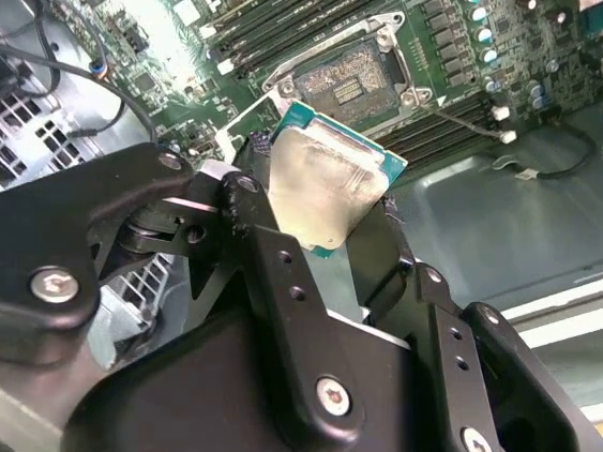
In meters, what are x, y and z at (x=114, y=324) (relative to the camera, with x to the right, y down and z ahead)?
(-0.143, 0.075, 0.320)

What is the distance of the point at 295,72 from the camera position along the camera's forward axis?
28.3 cm

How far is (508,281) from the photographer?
23.8cm

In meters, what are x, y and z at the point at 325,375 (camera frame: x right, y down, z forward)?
(0.004, 0.023, 0.065)

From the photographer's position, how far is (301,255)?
3.63 inches

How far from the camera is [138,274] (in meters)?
0.338

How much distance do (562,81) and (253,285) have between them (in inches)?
11.98

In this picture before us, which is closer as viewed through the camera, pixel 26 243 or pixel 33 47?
pixel 26 243

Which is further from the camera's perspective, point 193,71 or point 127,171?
point 193,71

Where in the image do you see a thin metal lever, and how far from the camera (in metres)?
(464, 122), 0.302 metres

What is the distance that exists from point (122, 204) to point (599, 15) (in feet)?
1.005

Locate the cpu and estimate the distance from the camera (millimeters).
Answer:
[322,184], 146 millimeters

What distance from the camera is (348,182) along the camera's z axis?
0.478 ft

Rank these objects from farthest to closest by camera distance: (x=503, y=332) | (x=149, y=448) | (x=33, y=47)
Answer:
(x=33, y=47) → (x=503, y=332) → (x=149, y=448)

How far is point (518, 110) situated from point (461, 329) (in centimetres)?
26.1

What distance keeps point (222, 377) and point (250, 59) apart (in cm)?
25.3

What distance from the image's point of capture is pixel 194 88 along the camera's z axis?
0.957ft

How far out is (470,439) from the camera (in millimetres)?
69

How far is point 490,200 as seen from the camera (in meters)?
0.291
